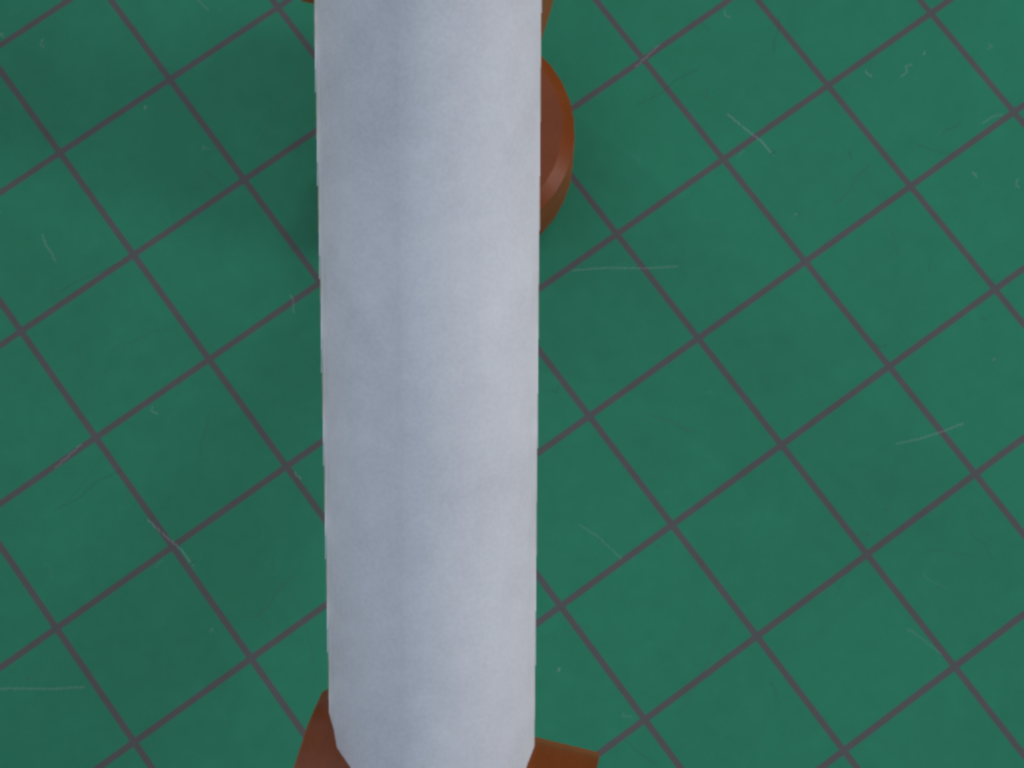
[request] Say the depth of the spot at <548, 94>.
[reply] 761 mm.
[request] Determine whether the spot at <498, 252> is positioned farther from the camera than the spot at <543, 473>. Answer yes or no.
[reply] No.
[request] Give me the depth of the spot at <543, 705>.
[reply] 744 mm.
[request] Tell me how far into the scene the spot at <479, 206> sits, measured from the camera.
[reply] 454 mm.
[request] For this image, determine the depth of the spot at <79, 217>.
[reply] 788 mm.
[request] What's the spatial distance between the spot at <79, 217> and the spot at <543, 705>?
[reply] 234 mm.
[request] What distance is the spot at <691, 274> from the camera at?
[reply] 781 mm.
